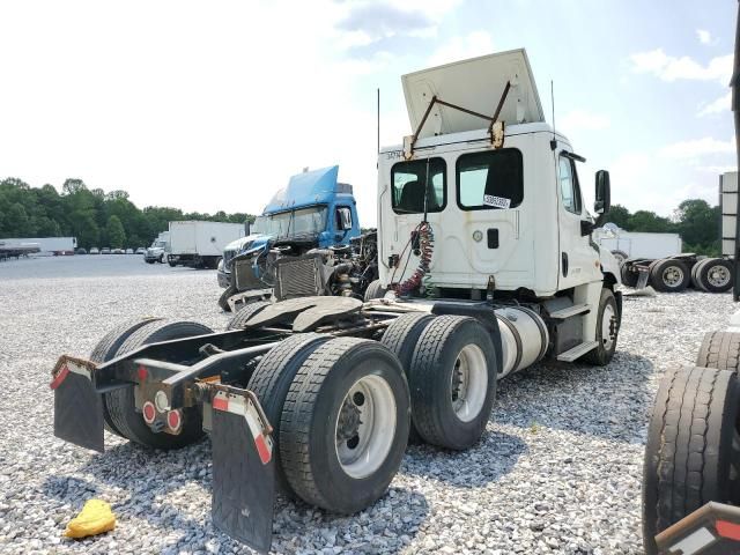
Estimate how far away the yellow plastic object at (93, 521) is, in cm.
320.3
